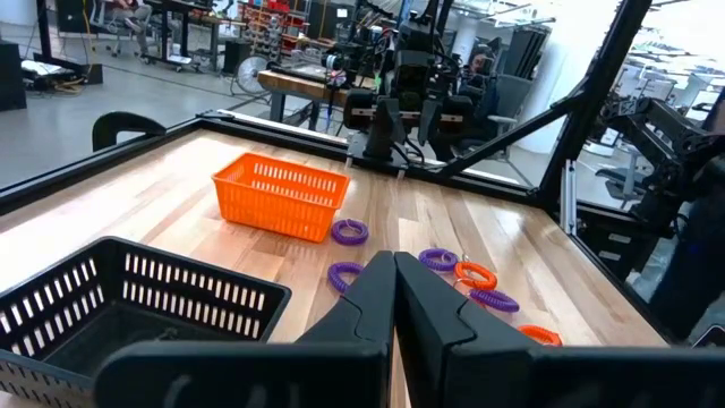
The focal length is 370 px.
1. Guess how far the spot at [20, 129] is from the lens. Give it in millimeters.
~2487mm.
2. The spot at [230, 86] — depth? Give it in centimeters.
~406.4cm.
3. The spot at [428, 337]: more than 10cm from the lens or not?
Nope.
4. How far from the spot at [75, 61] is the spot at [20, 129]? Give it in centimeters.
~152.6cm.
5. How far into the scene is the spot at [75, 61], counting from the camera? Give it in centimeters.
~359.6cm.
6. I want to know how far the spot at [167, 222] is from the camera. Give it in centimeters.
~41.8cm.
